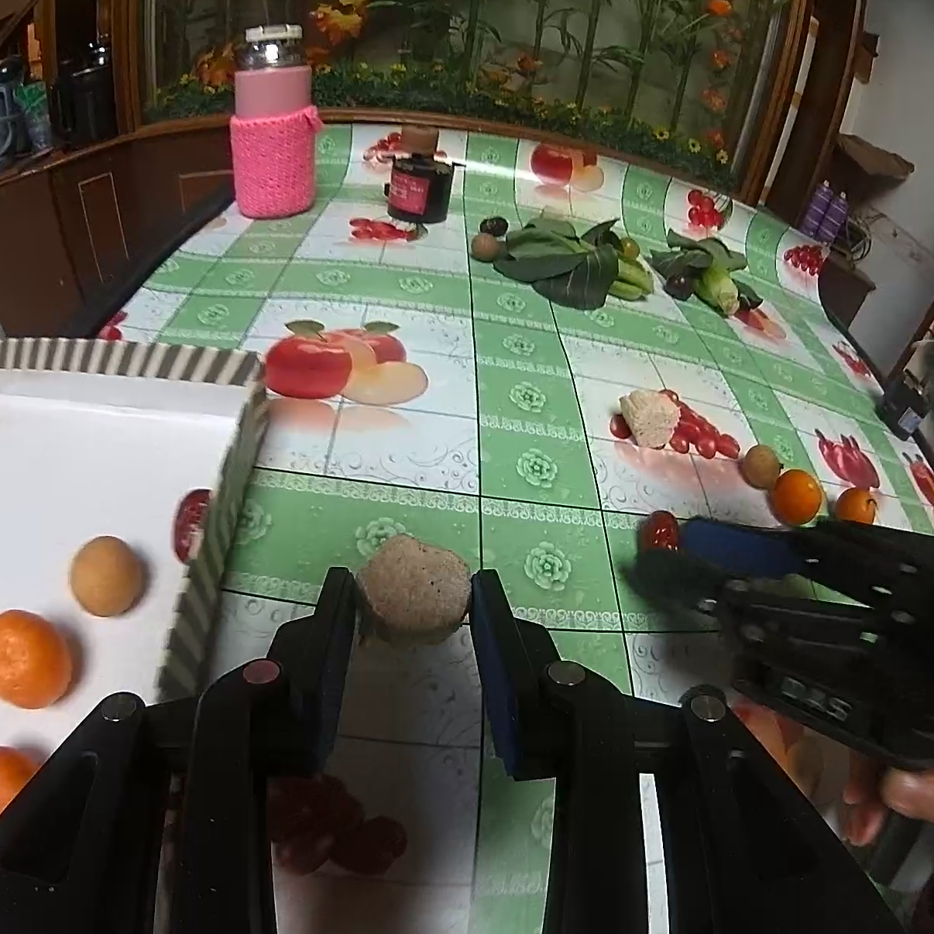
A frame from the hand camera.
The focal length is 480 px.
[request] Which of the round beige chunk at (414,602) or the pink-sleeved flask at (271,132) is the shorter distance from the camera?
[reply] The round beige chunk, by the look of it.
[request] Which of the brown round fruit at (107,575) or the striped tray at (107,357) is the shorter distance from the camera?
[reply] The brown round fruit, by the look of it.
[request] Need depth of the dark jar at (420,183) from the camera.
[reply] It's roughly 14.5 inches from the lens.
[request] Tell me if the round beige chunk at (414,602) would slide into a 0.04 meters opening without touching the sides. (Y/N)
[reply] Y
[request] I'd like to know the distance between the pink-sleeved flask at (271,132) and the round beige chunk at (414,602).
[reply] About 15.6 inches apart.
